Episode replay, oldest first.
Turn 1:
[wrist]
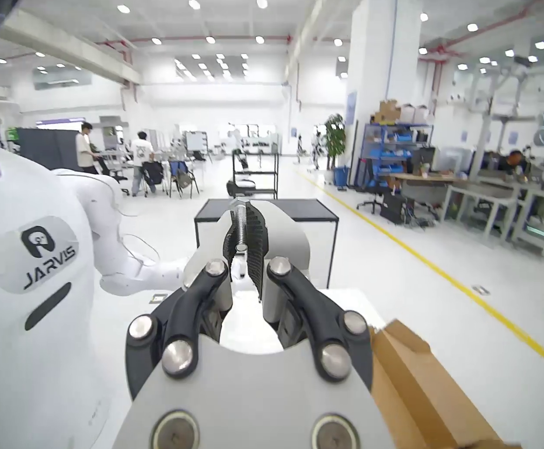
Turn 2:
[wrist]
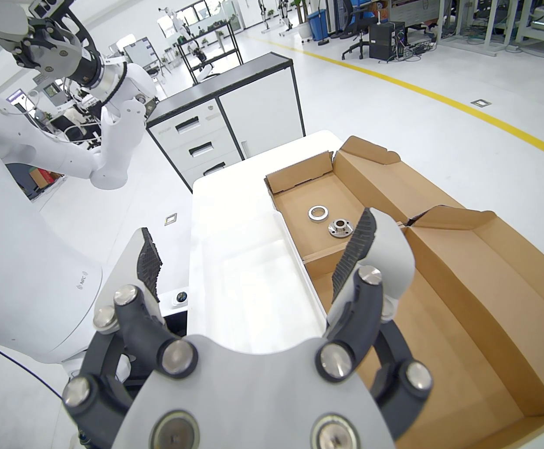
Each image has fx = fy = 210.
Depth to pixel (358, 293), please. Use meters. 0.08 m
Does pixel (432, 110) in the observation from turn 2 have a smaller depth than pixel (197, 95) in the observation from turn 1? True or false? true
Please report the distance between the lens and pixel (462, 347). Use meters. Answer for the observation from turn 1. 1.44 m
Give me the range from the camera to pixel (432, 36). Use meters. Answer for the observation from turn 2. 2.89 m
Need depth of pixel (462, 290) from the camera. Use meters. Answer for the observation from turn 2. 0.33 m
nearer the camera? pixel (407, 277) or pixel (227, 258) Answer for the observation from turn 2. pixel (407, 277)
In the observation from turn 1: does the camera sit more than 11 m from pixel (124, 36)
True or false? false
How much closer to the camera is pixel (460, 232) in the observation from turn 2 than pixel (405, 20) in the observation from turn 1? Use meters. 2.91 m
